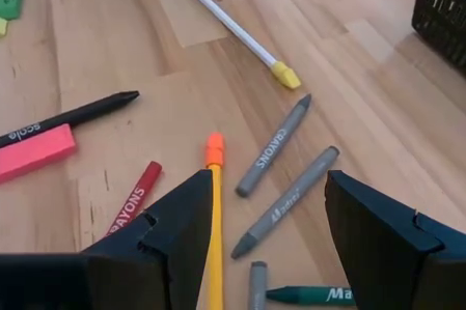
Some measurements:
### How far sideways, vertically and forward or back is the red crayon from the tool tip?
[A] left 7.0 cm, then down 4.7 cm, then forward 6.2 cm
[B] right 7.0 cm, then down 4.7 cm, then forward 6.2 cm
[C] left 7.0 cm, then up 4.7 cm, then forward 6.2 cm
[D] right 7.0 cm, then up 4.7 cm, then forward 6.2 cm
A

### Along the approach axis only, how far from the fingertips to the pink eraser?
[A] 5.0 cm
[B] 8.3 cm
B

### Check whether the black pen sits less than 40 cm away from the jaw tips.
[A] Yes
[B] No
A

